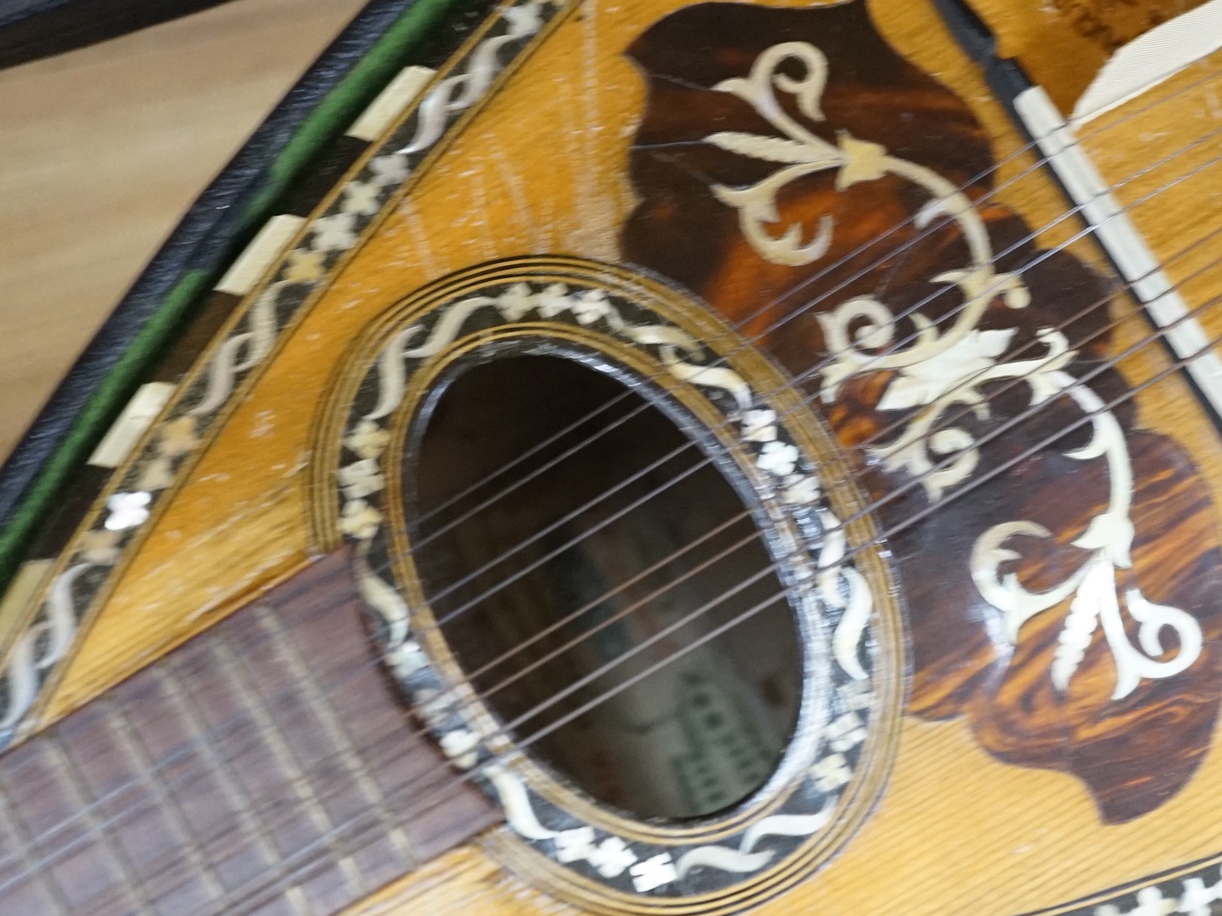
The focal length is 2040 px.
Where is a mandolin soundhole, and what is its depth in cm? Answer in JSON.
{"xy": [603, 588], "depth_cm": 30.8}
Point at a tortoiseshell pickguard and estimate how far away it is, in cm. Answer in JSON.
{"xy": [877, 414], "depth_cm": 25.2}
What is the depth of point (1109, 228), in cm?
25.9
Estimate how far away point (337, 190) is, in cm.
25.6
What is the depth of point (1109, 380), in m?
0.257
